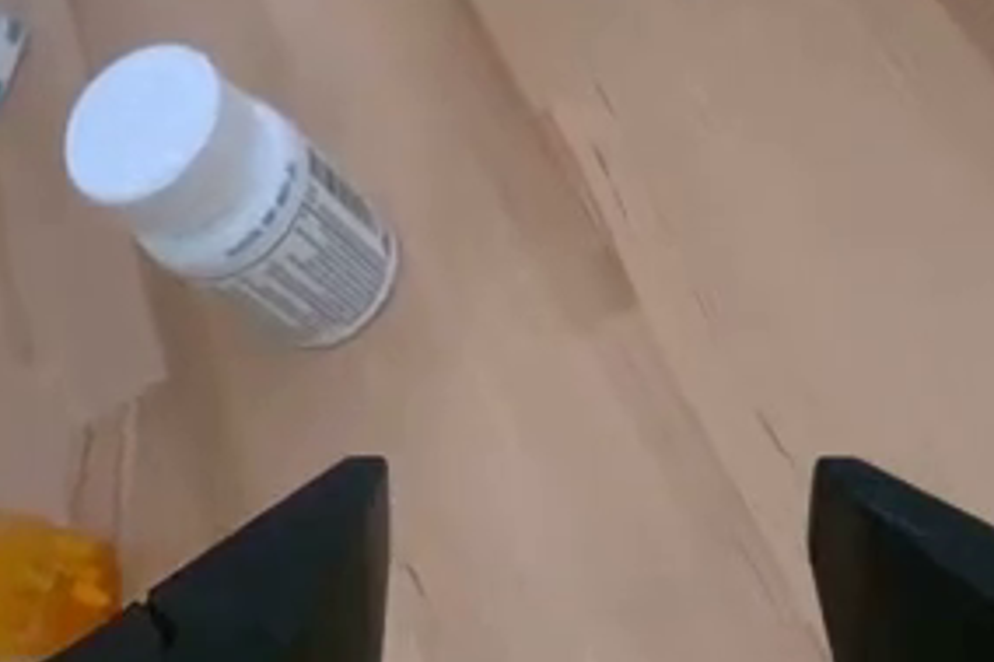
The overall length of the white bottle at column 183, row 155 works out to 10.1 centimetres.
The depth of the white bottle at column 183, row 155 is 26.2 centimetres.
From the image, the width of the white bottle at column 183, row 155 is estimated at 4.6 centimetres.
